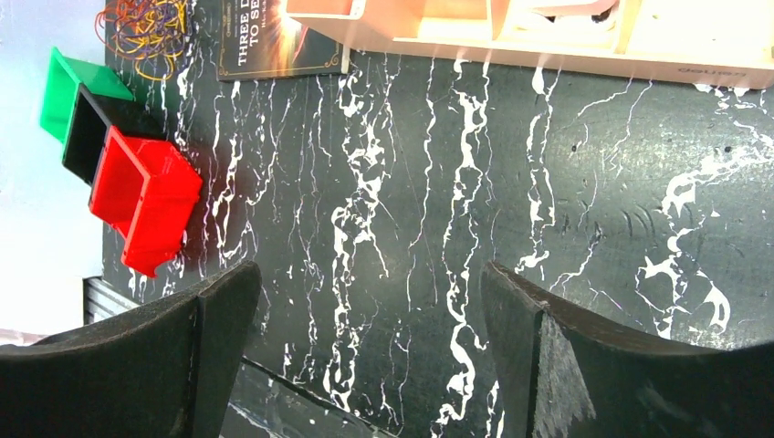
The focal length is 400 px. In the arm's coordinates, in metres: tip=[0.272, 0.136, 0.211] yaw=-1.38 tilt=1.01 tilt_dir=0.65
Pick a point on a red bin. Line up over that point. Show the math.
Red bin: pixel (146, 186)
Where the gripper would land: (519, 242)
Gap right in the picture ≈ -0.420 m
Gap up in the picture ≈ 0.059 m
Picture right, in the arm's axes = (cos(yaw), sin(yaw)) = (cos(-1.38), sin(-1.38)) = (0.190, -0.982)
Picture up, in the arm's axes = (-sin(yaw), cos(yaw)) = (0.982, 0.190)
Move = gap right × picture right + gap up × picture up = -0.420 × (0.190, -0.982) + 0.059 × (0.982, 0.190) = (-0.022, 0.424) m
New position = tip + move = (0.272, 0.136) + (-0.022, 0.424) = (0.250, 0.560) m
Distance to move = √((-0.022)² + 0.424²) = 0.425 m
Already lined up (within 0.02 m)? 0.425 ≥ 0.02, so no
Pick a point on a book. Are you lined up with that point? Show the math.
Book: pixel (272, 47)
Where the gripper would land: (519, 242)
Gap right in the picture ≈ -0.268 m
Gap up in the picture ≈ 0.212 m
Picture right, in the arm's axes = (cos(yaw), sin(yaw)) = (cos(-1.38), sin(-1.38)) = (0.190, -0.982)
Picture up, in the arm's axes = (-sin(yaw), cos(yaw)) = (0.982, 0.190)
Move = gap right × picture right + gap up × picture up = -0.268 × (0.190, -0.982) + 0.212 × (0.982, 0.190) = (0.157, 0.303) m
New position = tip + move = (0.272, 0.136) + (0.157, 0.303) = (0.429, 0.439) m
Distance to move = √(0.157² + 0.303²) = 0.341 m
Lined up (within 0.02 m)? 0.341 ≥ 0.02, so no
